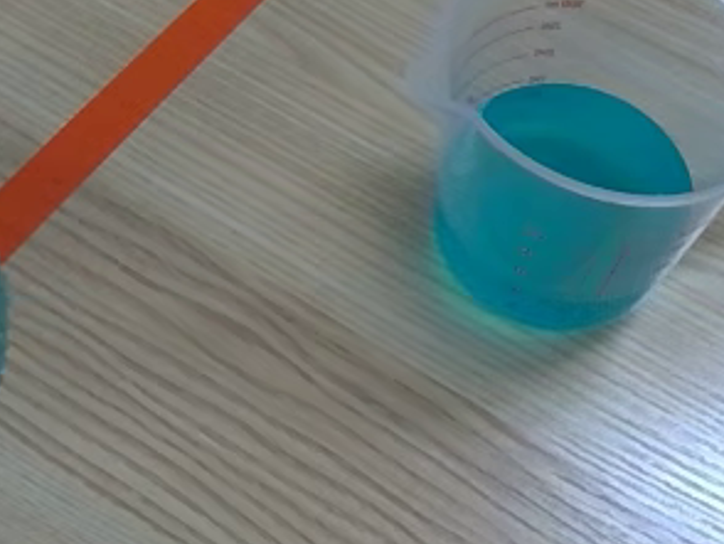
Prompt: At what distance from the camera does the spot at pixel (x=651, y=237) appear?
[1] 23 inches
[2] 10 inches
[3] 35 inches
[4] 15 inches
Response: 2

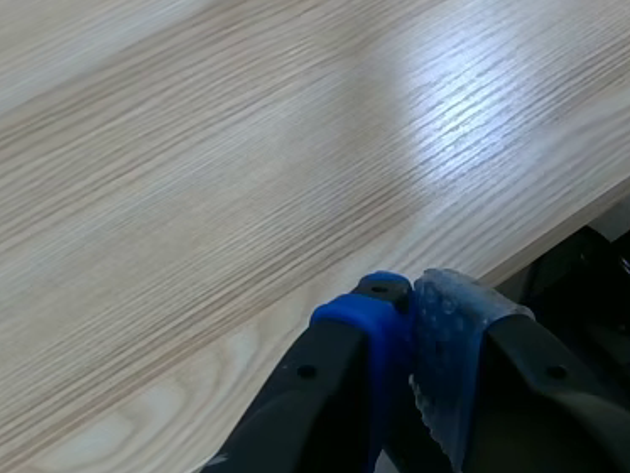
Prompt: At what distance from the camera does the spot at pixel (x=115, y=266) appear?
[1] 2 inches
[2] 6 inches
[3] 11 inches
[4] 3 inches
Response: 3

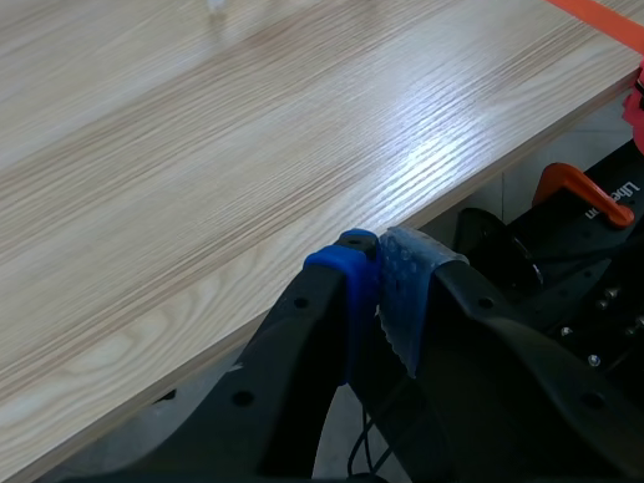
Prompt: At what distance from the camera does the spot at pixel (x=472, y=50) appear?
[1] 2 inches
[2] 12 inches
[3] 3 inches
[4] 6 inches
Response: 2

